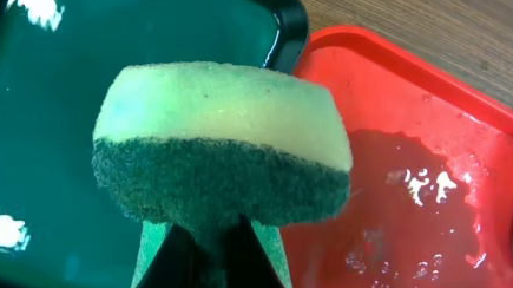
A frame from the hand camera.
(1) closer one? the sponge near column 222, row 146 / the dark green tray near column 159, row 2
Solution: The sponge
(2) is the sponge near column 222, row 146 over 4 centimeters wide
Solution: Yep
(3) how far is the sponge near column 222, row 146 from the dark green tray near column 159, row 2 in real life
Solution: 191 millimeters
